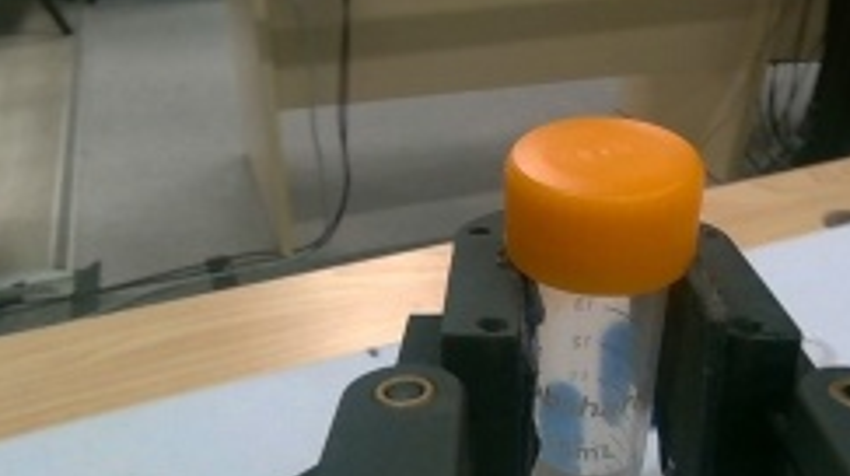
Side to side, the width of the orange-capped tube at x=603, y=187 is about 22 millimeters.
